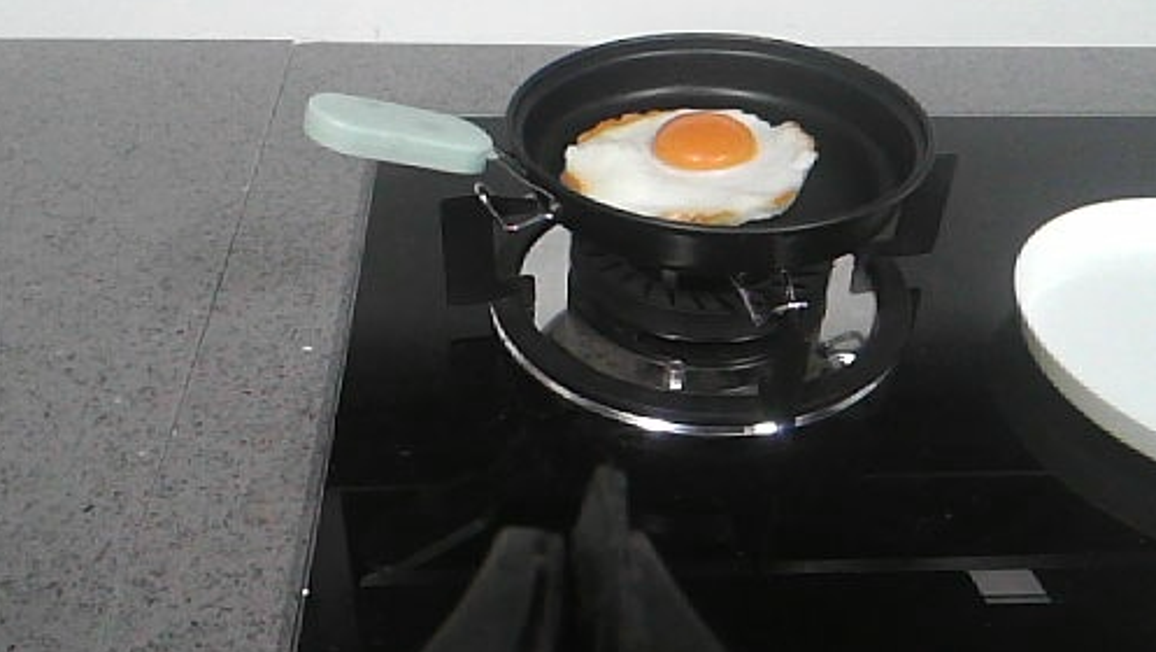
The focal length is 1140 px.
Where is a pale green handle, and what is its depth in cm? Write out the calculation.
Position in the image: (352, 124)
Endpoints: (306, 117), (494, 151)
Apparent size = sqrt((494 - 306)^2 + (151 - 117)^2) = 191 px
True size: about 6.4 cm
Distance from the camera = focal length * true size / apparent size = 1140 * 6.4 / 191 = 38.2 cm
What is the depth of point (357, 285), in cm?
49.8
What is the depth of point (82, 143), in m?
0.59
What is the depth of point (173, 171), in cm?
57.3
